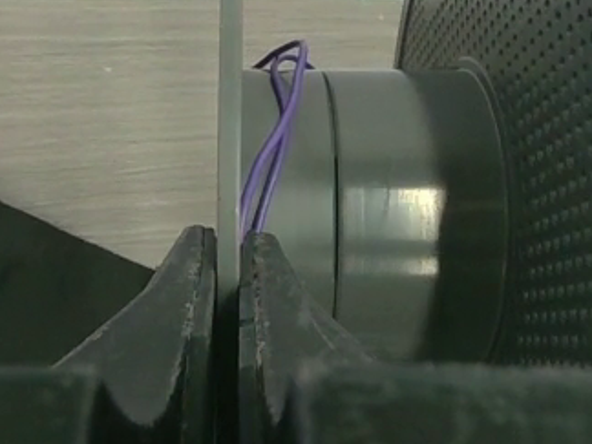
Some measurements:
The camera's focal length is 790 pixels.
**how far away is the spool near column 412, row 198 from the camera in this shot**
Estimated at 6.9 in.

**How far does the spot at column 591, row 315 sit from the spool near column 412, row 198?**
approx 2.0 in

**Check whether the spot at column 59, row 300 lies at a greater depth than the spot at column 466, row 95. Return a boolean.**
True

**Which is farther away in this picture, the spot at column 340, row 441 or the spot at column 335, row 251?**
The spot at column 335, row 251 sits farther back.

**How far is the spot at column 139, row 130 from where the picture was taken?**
Looks like 23.0 in.

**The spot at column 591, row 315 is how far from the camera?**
About 5.3 in.

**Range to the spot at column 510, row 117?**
Roughly 6.7 in.

